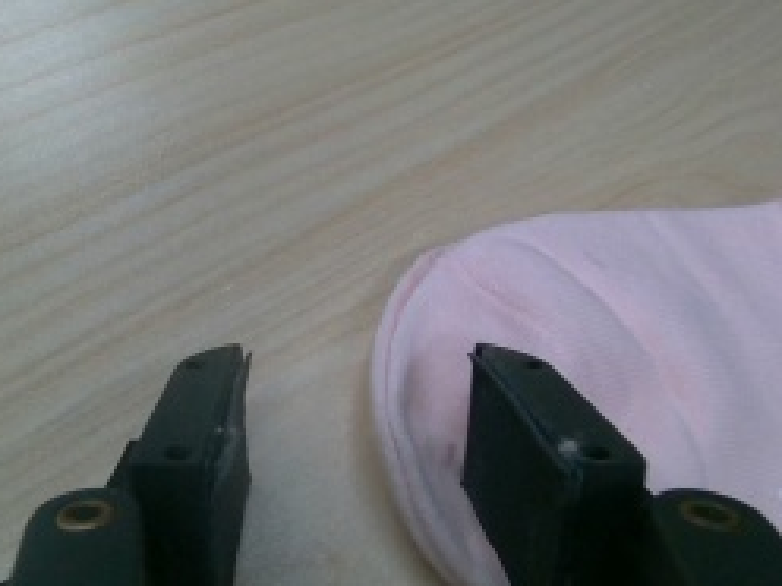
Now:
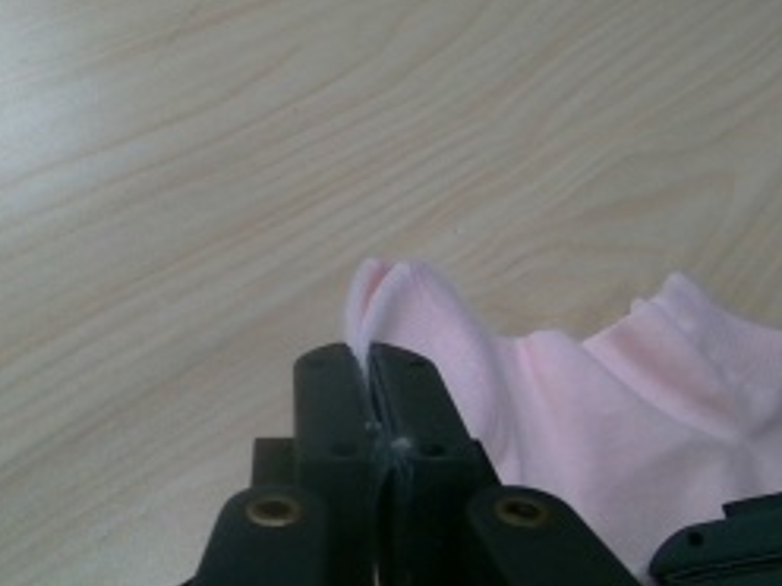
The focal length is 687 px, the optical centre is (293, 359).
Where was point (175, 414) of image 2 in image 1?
[307, 281]
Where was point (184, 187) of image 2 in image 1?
[304, 22]
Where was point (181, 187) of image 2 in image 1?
[300, 22]
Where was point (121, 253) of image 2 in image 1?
[230, 93]
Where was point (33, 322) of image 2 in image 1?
[124, 167]
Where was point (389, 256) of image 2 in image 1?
[563, 109]
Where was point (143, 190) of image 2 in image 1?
[254, 24]
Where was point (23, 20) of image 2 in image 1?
out of view
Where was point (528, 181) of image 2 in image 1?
[726, 32]
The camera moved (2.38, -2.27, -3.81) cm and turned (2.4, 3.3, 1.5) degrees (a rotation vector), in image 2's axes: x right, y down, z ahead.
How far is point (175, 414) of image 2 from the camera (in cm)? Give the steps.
In image 1: (307, 281)
Lens distortion: small
With the camera's turn undone = (307, 281) rotated by (-2.4, -3.3, -1.5) degrees = (266, 310)
Shift in y = 310 - 414 = -104 px
Pixels from centre = 310 - 359 = -49 px
Depth = (focal length · move down - pixels from centre · move ahead) / shift = (687 · (-2.27) - (-49) · (-3.81)) / (-104) = (-1559.49 - 186.69) / (-104) = -1746.18 / (-104) = 16.8 cm
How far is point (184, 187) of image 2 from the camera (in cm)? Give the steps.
In image 1: (304, 22)
Lens distortion: small
With the camera's turn undone = (304, 22) rotated by (-2.4, -3.3, -1.5) degrees = (256, 57)
Shift in y = 57 - 187 = -130 px
Pixels from centre = 57 - 359 = -302 px
Depth = (focal length · move down - pixels from centre · move ahead) / shift = (687 · (-2.27) - (-302) · (-3.81)) / (-130) = (-1559.49 - 1150.62) / (-130) = -2710.11 / (-130) = 20.8 cm
